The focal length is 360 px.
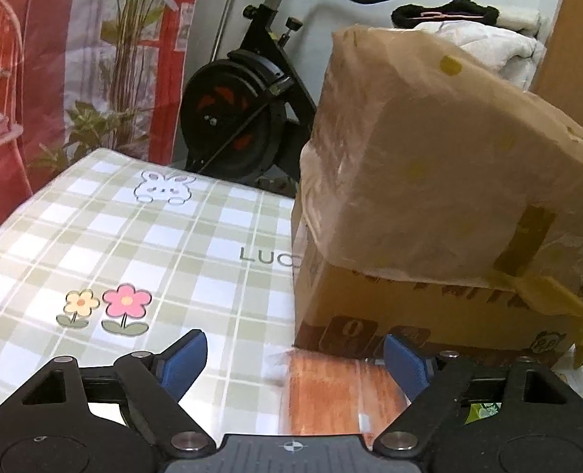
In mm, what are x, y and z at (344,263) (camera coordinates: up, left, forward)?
(-16, -32, 210)

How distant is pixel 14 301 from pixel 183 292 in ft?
0.52

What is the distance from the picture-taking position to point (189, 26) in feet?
2.85

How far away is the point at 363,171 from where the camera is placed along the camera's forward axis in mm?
179

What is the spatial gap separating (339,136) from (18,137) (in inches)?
29.83

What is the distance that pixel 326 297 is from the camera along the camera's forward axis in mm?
227

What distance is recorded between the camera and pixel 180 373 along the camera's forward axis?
10.2 cm

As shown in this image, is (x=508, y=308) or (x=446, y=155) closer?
(x=446, y=155)

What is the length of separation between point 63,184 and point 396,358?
0.44 m

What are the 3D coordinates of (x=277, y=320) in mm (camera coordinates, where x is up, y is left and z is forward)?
(-71, 11, 294)

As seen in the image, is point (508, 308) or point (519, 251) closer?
point (519, 251)

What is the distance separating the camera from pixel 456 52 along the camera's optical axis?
5.72 inches

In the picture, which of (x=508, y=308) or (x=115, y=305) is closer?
(x=508, y=308)

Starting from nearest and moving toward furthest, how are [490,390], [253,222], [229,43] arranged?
1. [490,390]
2. [253,222]
3. [229,43]

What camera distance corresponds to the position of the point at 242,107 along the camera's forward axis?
3.866 feet

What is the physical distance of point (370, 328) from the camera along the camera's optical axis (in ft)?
0.80

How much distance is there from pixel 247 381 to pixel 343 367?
0.07 metres

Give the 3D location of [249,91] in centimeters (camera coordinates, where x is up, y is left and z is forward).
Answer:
(49.4, 14.1, 113.7)

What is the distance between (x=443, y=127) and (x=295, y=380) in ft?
0.54

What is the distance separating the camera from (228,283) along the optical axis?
12.48 inches

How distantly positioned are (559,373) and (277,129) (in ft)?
3.56

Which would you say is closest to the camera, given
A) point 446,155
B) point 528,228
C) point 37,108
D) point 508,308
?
point 446,155

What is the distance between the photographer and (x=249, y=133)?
1.23 meters
